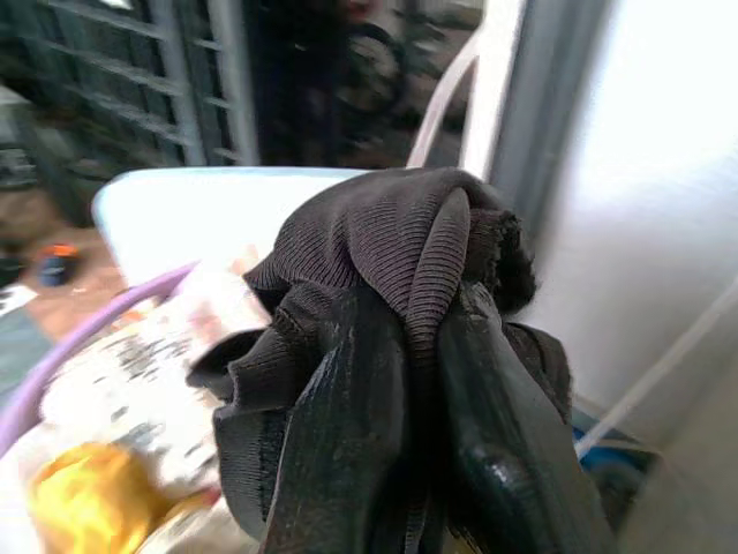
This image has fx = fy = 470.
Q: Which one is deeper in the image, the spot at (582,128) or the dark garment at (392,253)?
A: I'd go with the spot at (582,128).
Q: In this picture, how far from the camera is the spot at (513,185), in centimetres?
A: About 71.1 cm.
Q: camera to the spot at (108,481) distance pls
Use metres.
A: Approximately 0.219 m.
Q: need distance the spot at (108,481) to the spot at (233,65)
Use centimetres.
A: They're about 93.3 cm apart.
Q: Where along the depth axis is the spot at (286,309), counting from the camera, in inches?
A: It's 4.2 in away.
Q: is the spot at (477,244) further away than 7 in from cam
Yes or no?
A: No.
